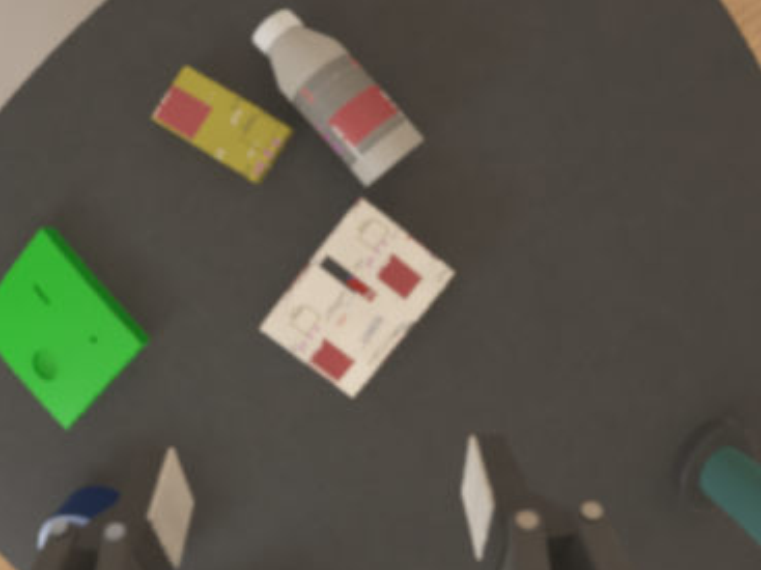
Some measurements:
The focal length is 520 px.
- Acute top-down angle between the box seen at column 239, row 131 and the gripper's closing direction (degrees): 36
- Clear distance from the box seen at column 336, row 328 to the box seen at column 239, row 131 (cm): 5.9
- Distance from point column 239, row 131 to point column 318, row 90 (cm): 6.0
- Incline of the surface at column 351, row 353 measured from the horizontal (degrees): 0
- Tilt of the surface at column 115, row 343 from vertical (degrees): 90
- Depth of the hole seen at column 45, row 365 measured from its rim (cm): 0.6
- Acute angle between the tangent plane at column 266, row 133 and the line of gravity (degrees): 90
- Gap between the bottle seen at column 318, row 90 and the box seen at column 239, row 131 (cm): 1.2
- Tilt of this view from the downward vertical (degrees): 9
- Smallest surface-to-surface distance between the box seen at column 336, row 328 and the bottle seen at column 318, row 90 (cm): 0.8
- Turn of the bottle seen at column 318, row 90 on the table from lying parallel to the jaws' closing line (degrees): 52
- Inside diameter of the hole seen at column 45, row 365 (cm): 2.4
